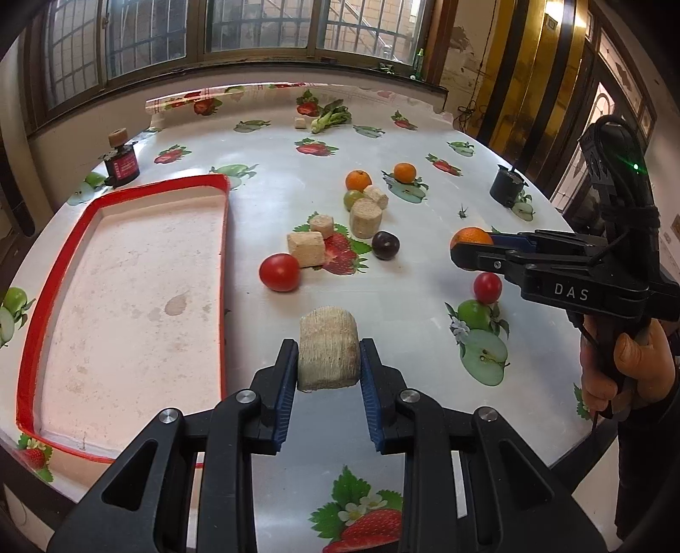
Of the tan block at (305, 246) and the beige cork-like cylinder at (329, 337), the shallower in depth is the beige cork-like cylinder.
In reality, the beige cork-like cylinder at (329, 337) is 2.6 centimetres wide.
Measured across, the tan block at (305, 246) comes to 3.1 centimetres.
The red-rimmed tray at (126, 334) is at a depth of 16.8 centimetres.
